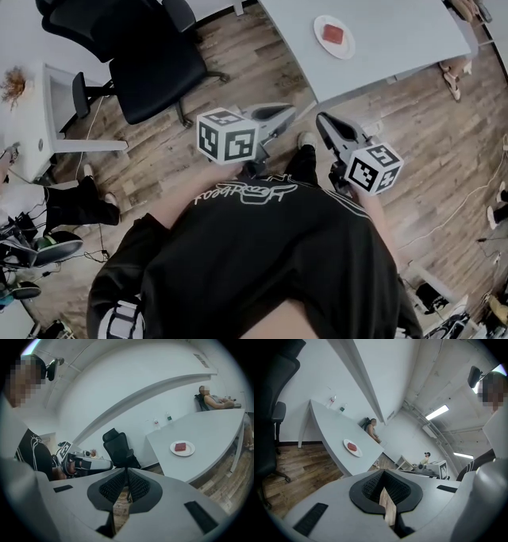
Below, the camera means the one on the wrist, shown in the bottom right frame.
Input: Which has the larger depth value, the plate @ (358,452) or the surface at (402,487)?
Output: the plate @ (358,452)
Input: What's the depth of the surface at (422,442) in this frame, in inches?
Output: 135.4 in
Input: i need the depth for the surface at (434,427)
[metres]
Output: 2.472 m
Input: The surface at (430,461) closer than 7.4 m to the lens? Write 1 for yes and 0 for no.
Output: 1
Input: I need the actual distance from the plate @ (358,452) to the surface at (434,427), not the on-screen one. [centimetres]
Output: 358.0 cm
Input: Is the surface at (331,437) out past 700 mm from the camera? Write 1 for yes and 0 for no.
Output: 0
